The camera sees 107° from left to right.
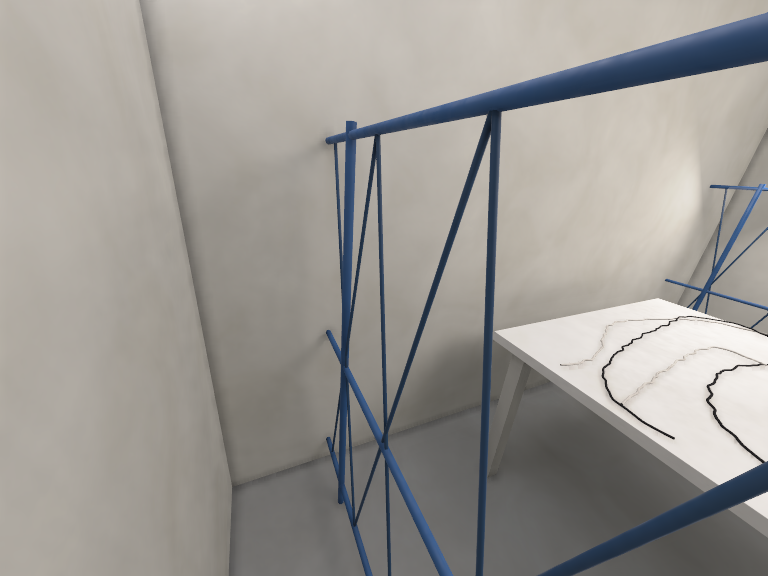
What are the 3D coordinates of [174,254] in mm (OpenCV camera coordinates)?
(-529, -85, 718)

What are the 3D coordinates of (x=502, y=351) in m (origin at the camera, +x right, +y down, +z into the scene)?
(0.714, 0.382, 1.715)

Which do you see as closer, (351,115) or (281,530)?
(351,115)

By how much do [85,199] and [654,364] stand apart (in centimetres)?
163.4

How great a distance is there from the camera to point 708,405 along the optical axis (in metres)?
0.90

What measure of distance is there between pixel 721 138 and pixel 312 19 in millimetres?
2583

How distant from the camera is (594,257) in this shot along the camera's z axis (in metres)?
1.74

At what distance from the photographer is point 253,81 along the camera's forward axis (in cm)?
77.2

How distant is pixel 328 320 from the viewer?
114.5 centimetres

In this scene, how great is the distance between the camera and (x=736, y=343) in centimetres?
129.8

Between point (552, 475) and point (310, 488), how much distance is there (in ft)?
3.89

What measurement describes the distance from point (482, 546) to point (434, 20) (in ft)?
4.25

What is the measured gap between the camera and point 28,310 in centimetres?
24.8

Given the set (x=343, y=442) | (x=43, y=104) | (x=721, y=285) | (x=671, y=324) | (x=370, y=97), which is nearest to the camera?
(x=43, y=104)

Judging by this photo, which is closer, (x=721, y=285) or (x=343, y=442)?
(x=343, y=442)

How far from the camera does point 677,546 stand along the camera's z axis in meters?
1.18

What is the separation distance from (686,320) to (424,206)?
155.6 cm

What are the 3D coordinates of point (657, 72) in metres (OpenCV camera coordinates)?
(0.170, -0.134, 0.177)

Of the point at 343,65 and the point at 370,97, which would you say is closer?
the point at 343,65

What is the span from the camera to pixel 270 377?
113.5 cm

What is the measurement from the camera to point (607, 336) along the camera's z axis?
1.27m

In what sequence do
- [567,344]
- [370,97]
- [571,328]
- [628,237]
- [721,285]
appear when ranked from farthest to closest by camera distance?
[721,285] > [628,237] > [571,328] > [567,344] > [370,97]

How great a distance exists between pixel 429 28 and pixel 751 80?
226.7 cm
